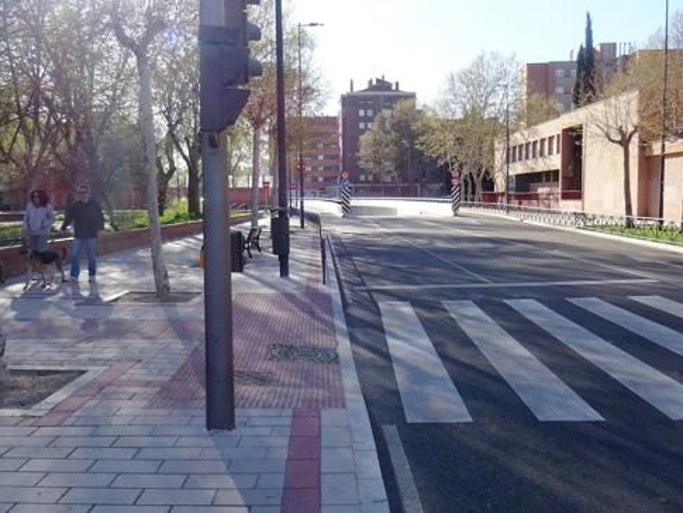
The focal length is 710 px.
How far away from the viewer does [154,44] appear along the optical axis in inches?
719

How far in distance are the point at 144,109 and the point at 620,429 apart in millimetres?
8323

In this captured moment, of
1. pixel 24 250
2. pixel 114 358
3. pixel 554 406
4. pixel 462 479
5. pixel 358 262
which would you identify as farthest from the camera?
pixel 358 262

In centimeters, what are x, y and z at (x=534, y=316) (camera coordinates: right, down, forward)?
(275, 85, 1017)

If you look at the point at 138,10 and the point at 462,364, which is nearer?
the point at 462,364

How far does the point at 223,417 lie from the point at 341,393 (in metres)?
1.39

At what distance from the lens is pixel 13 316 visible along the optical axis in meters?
9.92

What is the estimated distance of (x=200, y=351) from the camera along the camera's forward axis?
25.6 ft

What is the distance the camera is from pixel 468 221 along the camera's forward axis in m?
42.9

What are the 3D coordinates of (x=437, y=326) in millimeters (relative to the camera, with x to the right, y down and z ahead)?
(1285, 936, 9556)

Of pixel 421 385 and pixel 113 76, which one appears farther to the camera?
pixel 113 76

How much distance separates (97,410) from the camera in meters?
5.66

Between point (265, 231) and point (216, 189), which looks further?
point (265, 231)

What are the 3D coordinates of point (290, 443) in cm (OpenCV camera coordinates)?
(-35, 130, 495)

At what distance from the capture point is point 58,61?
69.6 feet

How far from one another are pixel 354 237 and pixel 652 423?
78.3ft

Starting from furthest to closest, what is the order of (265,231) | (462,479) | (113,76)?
(265,231) → (113,76) → (462,479)

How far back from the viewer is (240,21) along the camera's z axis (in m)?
5.09

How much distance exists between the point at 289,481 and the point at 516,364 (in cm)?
383

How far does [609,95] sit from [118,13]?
27175 mm

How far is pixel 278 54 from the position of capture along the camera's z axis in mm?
17045

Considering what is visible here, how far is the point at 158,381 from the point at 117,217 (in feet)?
86.1

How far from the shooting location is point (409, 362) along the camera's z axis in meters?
7.63
